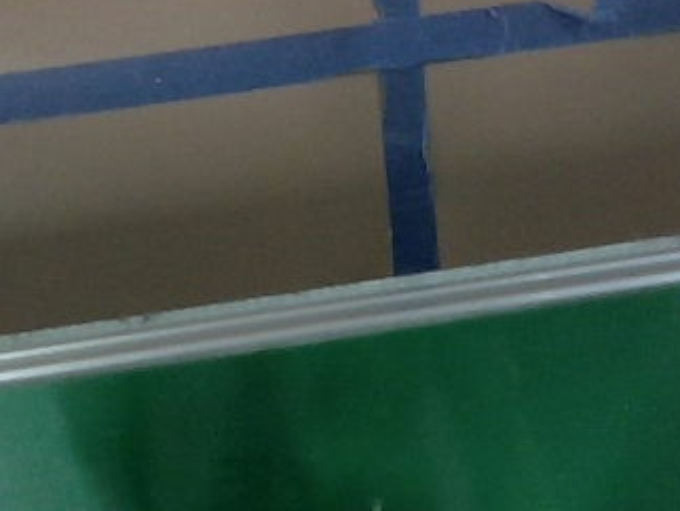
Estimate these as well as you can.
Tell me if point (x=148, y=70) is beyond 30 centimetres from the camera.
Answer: no
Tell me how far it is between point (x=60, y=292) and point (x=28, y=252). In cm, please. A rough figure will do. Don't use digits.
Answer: one centimetre
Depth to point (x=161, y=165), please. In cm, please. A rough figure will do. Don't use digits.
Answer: twenty-one centimetres
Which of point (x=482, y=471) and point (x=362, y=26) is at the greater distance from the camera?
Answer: point (x=362, y=26)
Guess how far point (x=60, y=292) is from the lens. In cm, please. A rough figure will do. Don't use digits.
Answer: twenty-one centimetres
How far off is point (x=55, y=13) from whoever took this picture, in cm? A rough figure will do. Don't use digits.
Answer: twenty centimetres
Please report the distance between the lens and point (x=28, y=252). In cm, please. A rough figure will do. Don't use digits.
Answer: twenty-one centimetres
